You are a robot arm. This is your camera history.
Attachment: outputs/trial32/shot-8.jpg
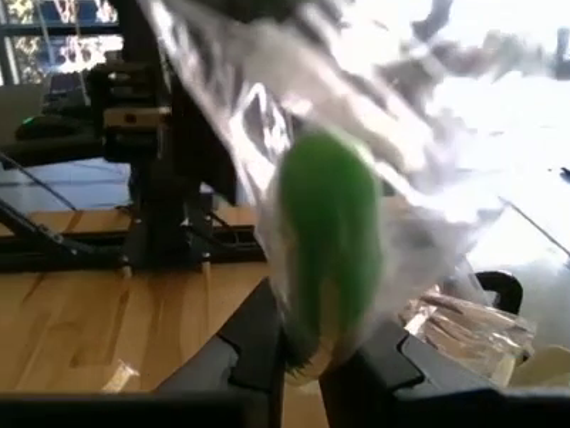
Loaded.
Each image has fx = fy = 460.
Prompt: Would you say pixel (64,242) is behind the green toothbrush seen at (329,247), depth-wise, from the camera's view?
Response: yes

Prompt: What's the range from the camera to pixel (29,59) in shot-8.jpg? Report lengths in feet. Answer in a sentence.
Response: Seen from the camera, pixel (29,59) in shot-8.jpg lies at a depth of 10.4 feet.

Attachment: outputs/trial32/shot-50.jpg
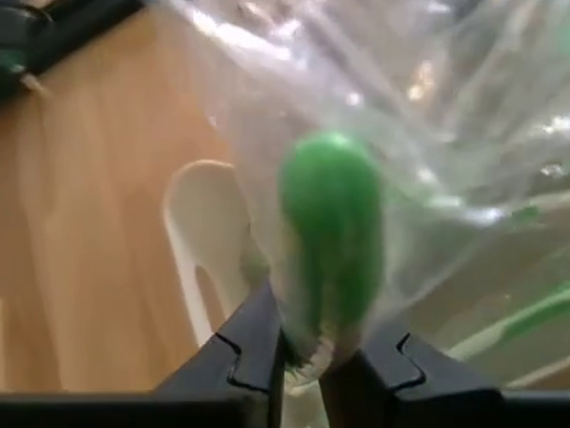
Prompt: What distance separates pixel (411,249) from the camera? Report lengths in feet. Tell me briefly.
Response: The distance between the lens and pixel (411,249) is 0.6 feet.

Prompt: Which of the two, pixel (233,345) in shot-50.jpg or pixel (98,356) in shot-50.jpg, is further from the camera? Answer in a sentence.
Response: Of the two, pixel (233,345) in shot-50.jpg and pixel (98,356) in shot-50.jpg, the farther is pixel (98,356) in shot-50.jpg.

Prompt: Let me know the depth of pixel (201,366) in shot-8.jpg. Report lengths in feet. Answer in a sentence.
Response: Relative to the camera, pixel (201,366) in shot-8.jpg sits at a depth of 0.2 feet.

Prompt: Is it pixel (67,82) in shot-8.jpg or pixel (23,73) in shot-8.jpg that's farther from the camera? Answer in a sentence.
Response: Between pixel (23,73) in shot-8.jpg and pixel (67,82) in shot-8.jpg, the one that lies farther from the camera is pixel (23,73) in shot-8.jpg.

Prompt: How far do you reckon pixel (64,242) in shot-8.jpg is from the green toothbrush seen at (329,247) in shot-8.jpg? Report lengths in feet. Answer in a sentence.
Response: The real-world distance between pixel (64,242) in shot-8.jpg and the green toothbrush seen at (329,247) in shot-8.jpg is approximately 2.1 feet.

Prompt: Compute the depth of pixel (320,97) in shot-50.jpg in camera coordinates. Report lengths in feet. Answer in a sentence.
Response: By my estimate, pixel (320,97) in shot-50.jpg is 0.7 feet from the camera.

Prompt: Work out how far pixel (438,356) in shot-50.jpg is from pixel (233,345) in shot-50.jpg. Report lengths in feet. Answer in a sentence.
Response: Pixel (438,356) in shot-50.jpg and pixel (233,345) in shot-50.jpg sit about 0.1 feet from each other.

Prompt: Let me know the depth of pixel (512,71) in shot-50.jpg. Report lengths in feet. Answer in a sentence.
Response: Along the camera's viewing axis, pixel (512,71) in shot-50.jpg is 0.6 feet out.

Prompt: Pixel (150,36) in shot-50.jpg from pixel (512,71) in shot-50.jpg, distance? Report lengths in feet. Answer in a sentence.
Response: The 3D distance between pixel (150,36) in shot-50.jpg and pixel (512,71) in shot-50.jpg comes to 1.0 feet.

